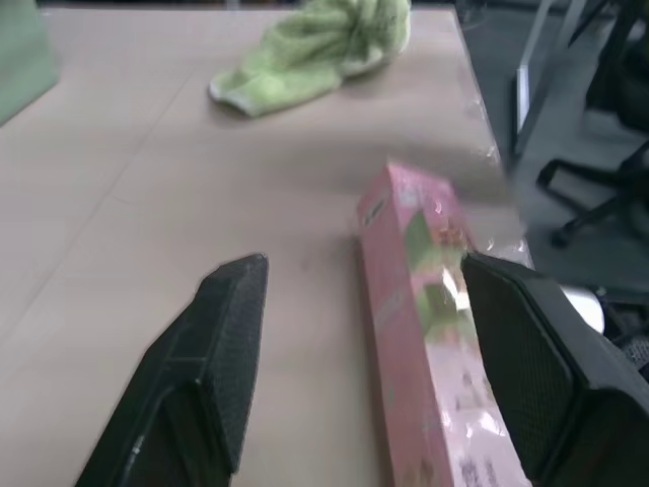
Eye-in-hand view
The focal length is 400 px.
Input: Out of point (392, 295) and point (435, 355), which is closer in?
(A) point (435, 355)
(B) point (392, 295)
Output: (A)
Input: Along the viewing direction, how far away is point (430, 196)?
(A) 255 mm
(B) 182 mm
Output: (A)
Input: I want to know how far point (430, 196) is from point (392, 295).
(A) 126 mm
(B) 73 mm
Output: (B)
